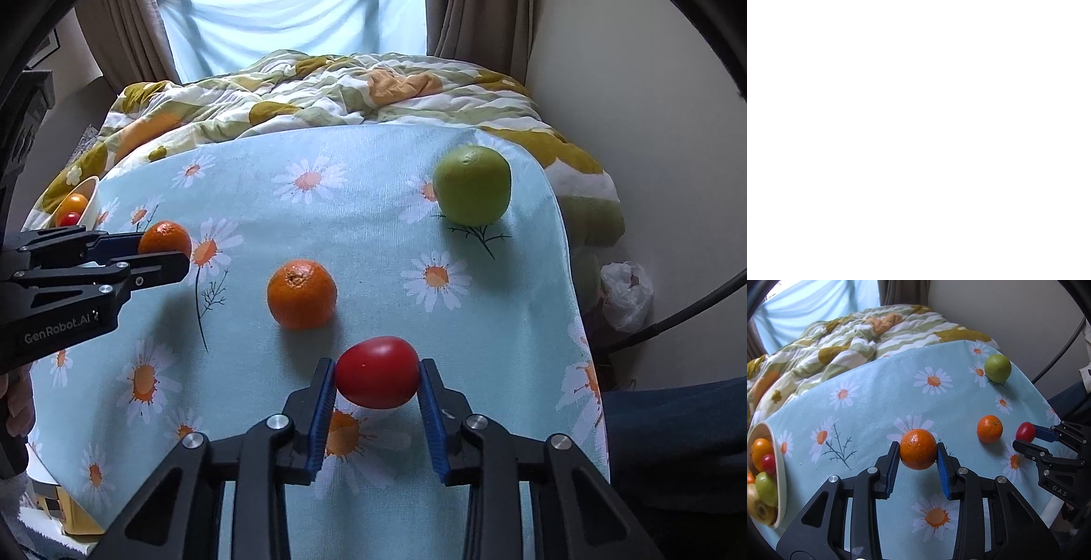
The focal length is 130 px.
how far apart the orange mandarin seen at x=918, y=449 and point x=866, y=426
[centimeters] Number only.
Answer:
9.2
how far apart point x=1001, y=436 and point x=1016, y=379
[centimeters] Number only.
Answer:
13.1
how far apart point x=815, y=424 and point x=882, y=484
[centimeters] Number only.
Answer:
16.6
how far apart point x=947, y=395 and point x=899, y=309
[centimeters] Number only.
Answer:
94.8
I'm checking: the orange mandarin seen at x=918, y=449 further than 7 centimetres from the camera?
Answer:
Yes.
